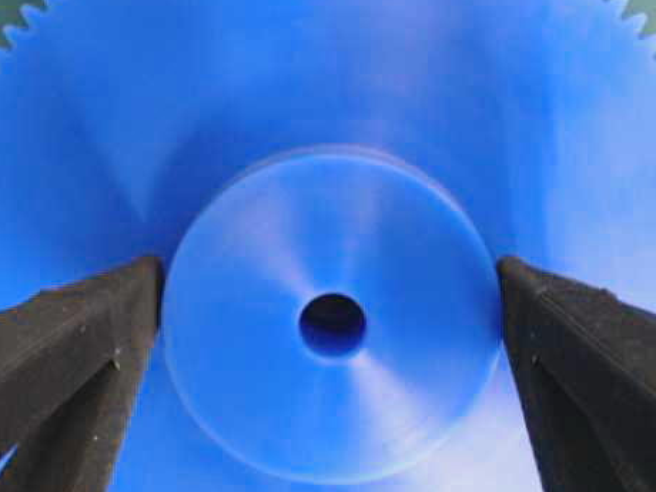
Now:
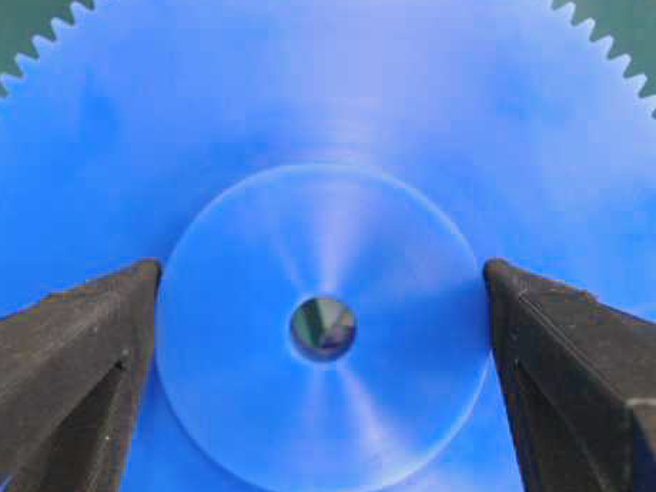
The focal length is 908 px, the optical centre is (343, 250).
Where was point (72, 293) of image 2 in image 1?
moved
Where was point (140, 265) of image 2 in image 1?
moved
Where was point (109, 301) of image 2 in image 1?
moved
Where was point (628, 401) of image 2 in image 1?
on the gripper
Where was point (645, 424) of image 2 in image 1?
on the gripper
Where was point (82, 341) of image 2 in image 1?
on the gripper
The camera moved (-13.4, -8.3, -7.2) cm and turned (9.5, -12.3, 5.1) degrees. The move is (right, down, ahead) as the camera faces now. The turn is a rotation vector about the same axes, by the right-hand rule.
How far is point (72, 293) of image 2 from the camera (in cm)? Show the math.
In image 1: it moved, so can't triangulate
Estimated depth ~ 14.5 cm
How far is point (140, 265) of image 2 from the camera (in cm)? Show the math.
In image 1: it moved, so can't triangulate
Estimated depth ~ 16.2 cm
